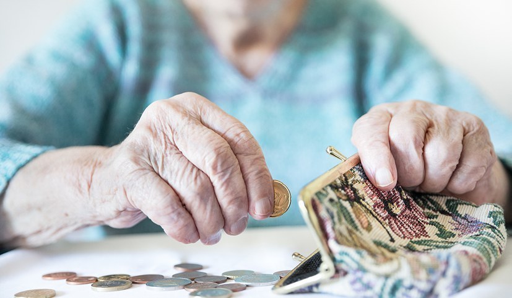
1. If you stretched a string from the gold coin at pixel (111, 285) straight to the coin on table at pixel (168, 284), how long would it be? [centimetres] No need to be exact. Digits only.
3
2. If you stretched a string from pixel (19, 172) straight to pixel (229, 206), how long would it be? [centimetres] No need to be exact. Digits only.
19
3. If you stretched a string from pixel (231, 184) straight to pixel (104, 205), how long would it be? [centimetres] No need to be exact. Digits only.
10
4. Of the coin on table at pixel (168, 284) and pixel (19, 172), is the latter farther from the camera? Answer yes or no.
yes
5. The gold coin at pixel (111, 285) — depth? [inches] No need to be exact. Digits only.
17
